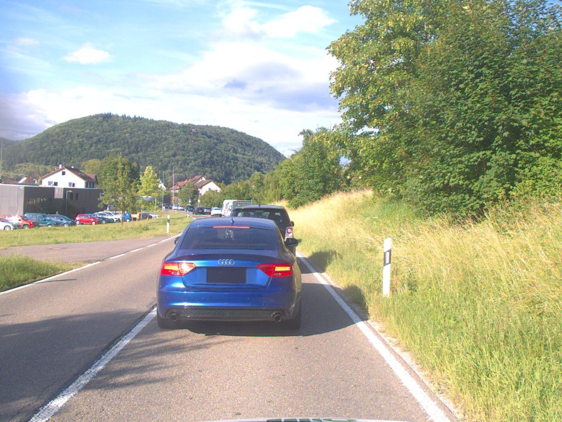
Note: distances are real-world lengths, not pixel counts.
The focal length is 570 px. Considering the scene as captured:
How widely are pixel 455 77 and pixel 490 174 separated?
2987mm

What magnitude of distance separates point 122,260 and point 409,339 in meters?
11.5

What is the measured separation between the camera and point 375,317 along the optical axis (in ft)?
27.1

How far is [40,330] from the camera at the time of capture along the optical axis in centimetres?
705

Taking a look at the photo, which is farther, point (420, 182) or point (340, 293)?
point (420, 182)

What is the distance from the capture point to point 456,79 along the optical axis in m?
16.7

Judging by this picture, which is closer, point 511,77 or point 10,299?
point 10,299

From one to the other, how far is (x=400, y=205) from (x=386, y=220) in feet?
7.12

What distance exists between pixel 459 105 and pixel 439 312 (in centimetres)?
1099

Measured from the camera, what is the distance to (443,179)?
17.4 m

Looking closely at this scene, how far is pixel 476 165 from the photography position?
19.1m

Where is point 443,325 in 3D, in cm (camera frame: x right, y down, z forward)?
(190, 128, 666)

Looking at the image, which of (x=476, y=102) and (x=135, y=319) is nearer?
(x=135, y=319)

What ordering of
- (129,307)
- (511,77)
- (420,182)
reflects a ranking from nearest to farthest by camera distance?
(129,307) < (511,77) < (420,182)

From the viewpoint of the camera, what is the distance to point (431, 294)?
8.57m

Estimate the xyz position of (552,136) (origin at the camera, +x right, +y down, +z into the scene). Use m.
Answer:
(7.66, -2.01, 15.98)

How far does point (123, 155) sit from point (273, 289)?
53615 millimetres

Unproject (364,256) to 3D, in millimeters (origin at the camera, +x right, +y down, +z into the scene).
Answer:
(2419, 1261, 16355)

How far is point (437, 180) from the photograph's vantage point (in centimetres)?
1862

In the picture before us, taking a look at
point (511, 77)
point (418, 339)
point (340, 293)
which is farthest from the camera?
point (511, 77)

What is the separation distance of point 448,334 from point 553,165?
1117 centimetres

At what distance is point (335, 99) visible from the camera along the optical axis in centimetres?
2674

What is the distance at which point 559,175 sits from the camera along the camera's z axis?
15029mm
